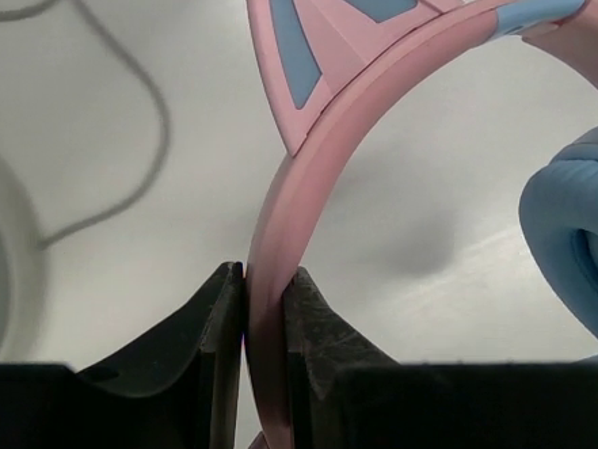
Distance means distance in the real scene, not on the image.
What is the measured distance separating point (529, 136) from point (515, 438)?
306 mm

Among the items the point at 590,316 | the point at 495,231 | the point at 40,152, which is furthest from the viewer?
the point at 495,231

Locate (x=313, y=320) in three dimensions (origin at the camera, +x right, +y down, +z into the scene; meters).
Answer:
(0.003, 0.018, 0.100)

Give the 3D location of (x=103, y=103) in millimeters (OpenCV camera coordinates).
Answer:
(-108, -67, 290)

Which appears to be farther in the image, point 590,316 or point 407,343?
point 407,343

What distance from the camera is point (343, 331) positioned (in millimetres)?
95

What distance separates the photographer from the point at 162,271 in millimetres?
310

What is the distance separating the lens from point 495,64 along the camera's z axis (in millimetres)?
297

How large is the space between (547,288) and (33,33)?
1.081 ft

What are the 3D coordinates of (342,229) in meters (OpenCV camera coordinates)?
(0.025, 0.003, 0.311)

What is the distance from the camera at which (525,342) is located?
1.080 ft

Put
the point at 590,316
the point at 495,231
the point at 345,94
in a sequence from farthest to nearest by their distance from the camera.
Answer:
the point at 495,231 → the point at 590,316 → the point at 345,94

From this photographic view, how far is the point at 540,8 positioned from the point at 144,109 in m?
0.22

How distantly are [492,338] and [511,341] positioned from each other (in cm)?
1.2

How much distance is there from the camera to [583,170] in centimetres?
14.0

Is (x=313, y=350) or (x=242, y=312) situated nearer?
(x=313, y=350)

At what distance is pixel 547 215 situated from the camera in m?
0.15

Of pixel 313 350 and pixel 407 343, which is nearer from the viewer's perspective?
pixel 313 350

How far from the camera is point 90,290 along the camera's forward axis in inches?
12.19

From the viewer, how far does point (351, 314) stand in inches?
12.63

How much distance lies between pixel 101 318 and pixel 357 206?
0.543ft

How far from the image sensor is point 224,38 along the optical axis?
287 millimetres

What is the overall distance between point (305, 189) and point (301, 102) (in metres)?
0.02
